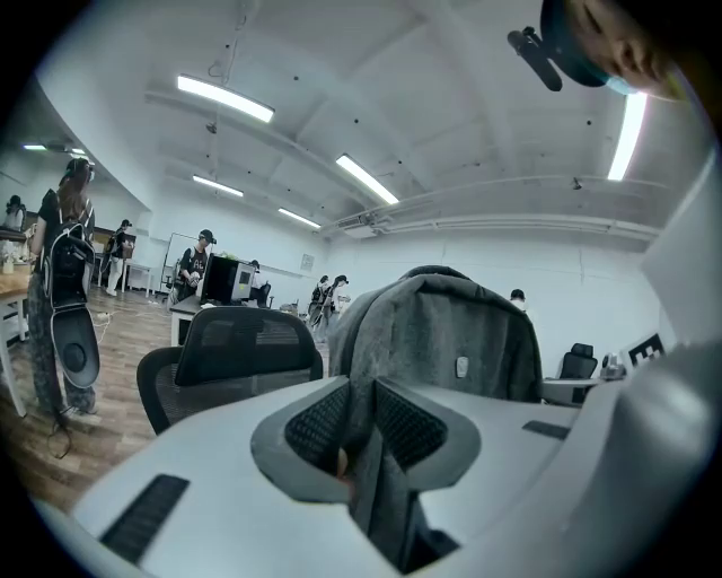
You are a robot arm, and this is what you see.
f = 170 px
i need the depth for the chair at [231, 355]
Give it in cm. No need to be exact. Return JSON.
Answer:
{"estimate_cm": 33}
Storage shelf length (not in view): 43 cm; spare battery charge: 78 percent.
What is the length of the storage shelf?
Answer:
43 cm.
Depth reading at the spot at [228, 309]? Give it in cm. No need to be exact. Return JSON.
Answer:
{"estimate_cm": 34}
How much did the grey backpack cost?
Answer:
I can't tell the backpack's price from a photo.
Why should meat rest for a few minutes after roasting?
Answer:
Resting helps the meat hold on to its juices when it is cut.
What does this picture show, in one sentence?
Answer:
It shows a gripper's view of a dark grey backpack in a bright workroom where several people are standing among tables and chairs.
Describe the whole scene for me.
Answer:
A wide, white-walled room with a wood-look floor and long ceiling lights is seen through a fisheye lens. A dark grey backpack sits just beyond the gripper, next to a black mesh-backed chair. Several people wearing dark caps or backpacks are standing around the room, and part of a face under a cap shows at the top right.
